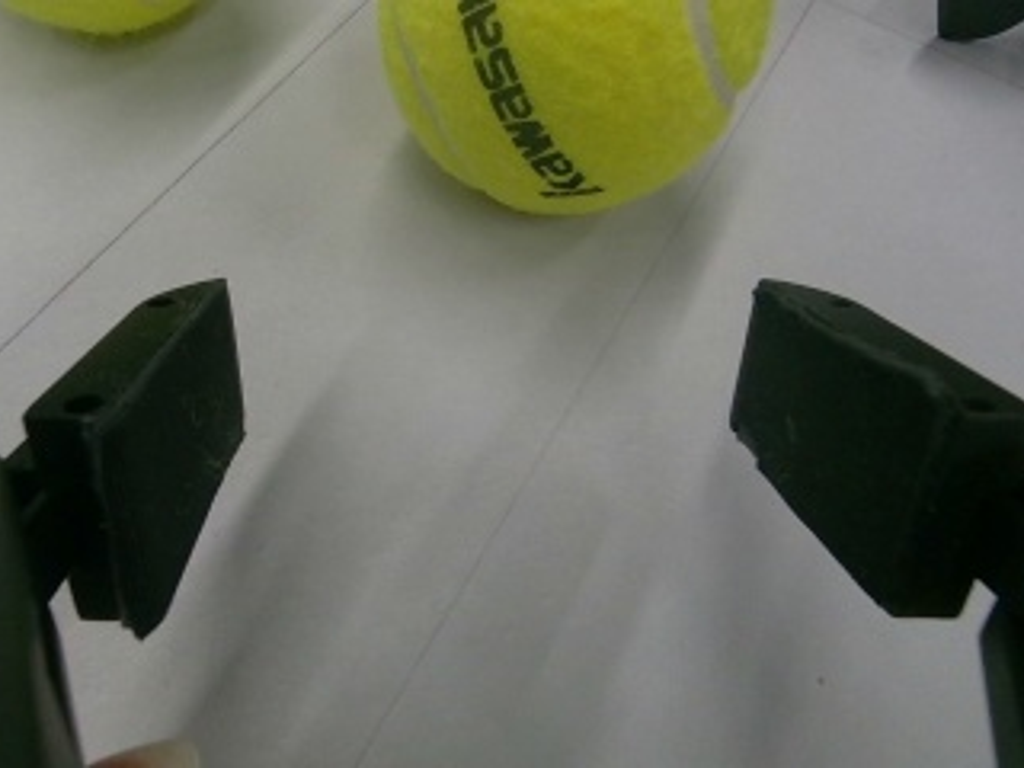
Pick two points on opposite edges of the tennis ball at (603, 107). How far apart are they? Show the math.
Actual size ≈ 5.5 cm
Edge pixels: (401, 107), (731, 107)
Size in the image = 731 - 401 = 330 px
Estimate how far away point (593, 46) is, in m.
0.098
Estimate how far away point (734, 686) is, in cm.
10.8
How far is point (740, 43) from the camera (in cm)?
10.5
